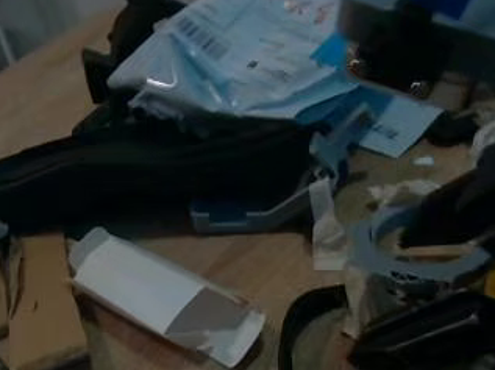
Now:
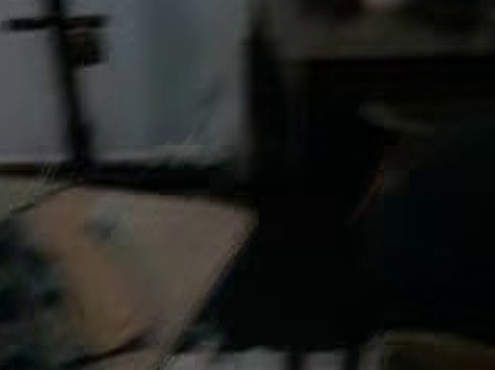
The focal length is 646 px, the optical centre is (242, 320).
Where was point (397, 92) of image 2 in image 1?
out of view
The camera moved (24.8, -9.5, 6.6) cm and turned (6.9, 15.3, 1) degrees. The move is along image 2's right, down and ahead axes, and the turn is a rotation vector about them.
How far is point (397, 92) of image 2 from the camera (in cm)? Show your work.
Match in image 1: out of view, so can't triangulate
Estimated depth ≈ 93.2 cm
